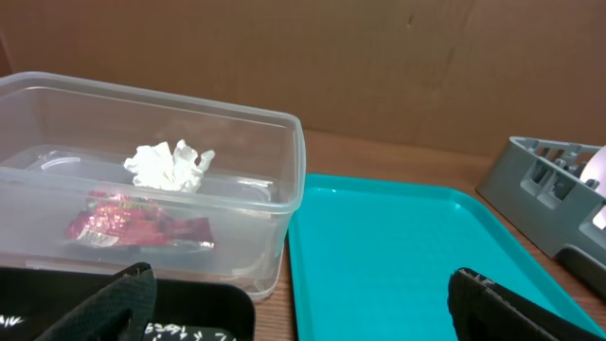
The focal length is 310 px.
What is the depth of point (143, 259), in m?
0.266
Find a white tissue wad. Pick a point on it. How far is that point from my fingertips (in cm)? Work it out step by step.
Where the fingertips would meet: pixel (301, 280), depth ≈ 9.5 cm
White tissue wad: pixel (167, 171), depth ≈ 32.6 cm
Ahead = object depth − fingertip depth = 32.6 − 9.5 = 23.1 cm
Right of the fingertips ≈ -14.5 cm
Down from the fingertips ≈ -3.4 cm
Straight-line distance = √(ahead² + right² + down²) = √(23.1² + (-14.5)² + (-3.4)²) = 27.5 cm
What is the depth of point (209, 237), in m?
0.251
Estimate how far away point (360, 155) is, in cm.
56.2
